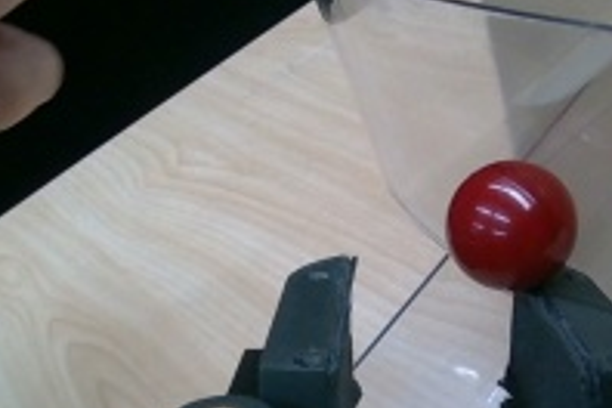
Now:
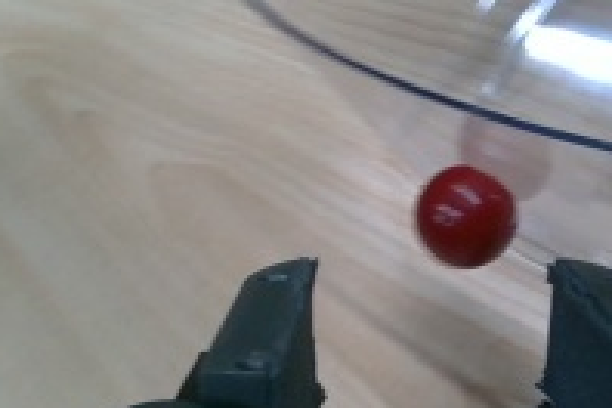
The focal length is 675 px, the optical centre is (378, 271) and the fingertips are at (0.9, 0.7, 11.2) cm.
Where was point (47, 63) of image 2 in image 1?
[114, 366]
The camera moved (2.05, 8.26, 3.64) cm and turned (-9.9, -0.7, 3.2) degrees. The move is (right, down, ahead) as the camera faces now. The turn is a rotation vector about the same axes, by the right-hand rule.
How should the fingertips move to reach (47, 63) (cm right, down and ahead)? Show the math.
In image 1: (114, 366)
Lens distortion: small
Corrected for the turn = (114, 366) rotated by (9.9, 0.7, -3.2) degrees = (129, 263)
Parallax in y = 263 - 63 = 200 px
Pixels from centre = 263 - 271 = -8 px
Depth = (focal length · move down - pixels from centre · move ahead) / parallax = (675 · 8.26 - (-8) · 3.64) / 200 = (5575.5 - (-29.12)) / 200 = 5604.62 / 200 = 28.0 cm
Right of the camera = (x - centre x) · depth / focal length = (47 - 378) · 28.0 / 675 = -13.7 cm
Down from the camera = (y - centre y) · depth / focal length = (63 - 271) · 28.0 / 675 = -8.6 cm
Offset = (right, down, depth) - fingertips = (-13.7, -8.6, 28.0) - (0.9, 0.7, 11.2) = (-14.6, -9.3, 16.8) cm
Between the fingers? no
